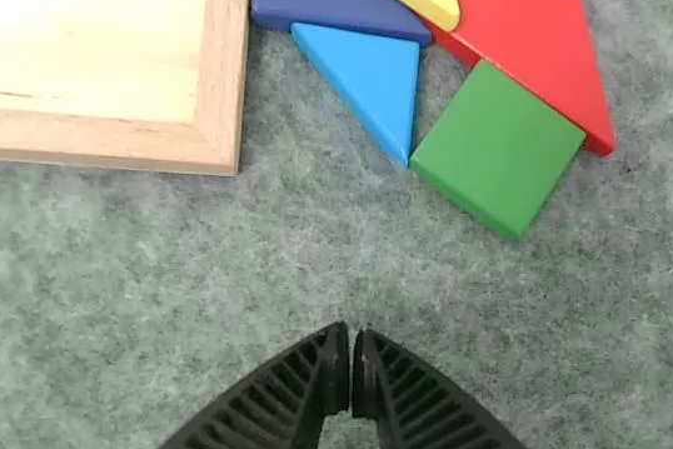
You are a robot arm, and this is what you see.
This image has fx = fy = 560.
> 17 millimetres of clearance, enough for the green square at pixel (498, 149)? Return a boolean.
False
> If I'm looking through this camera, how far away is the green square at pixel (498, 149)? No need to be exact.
About 144 millimetres.
